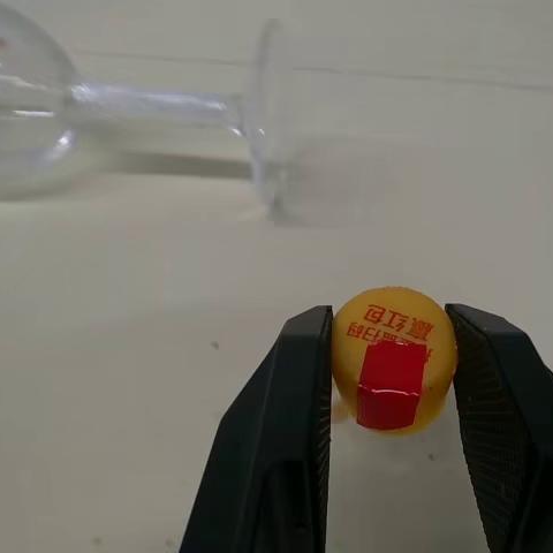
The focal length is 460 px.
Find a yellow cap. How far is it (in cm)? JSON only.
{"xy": [393, 360], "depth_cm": 8.3}
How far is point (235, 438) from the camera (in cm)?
6.4
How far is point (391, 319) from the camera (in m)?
0.089
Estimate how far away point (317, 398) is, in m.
0.067
